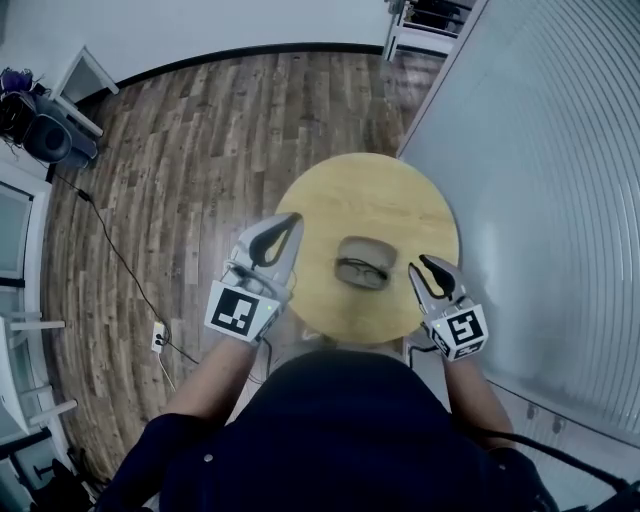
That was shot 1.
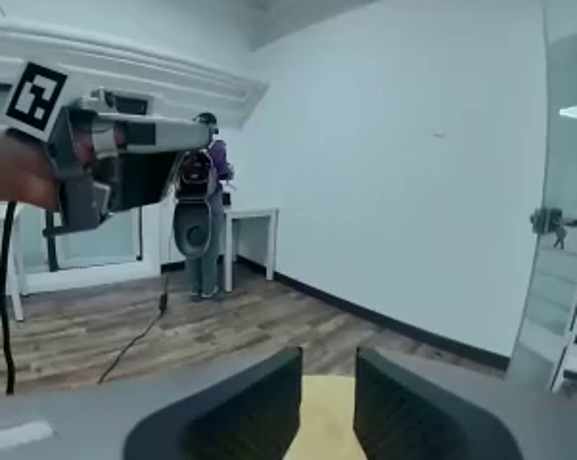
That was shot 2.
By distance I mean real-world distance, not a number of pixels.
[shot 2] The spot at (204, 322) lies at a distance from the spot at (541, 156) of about 7.7 ft.
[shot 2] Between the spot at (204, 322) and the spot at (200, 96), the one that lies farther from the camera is the spot at (200, 96).
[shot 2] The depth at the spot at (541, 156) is 3.8 ft.
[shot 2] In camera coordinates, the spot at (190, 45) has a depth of 8.2 ft.
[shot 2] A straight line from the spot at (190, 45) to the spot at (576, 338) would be 12.4 ft long.
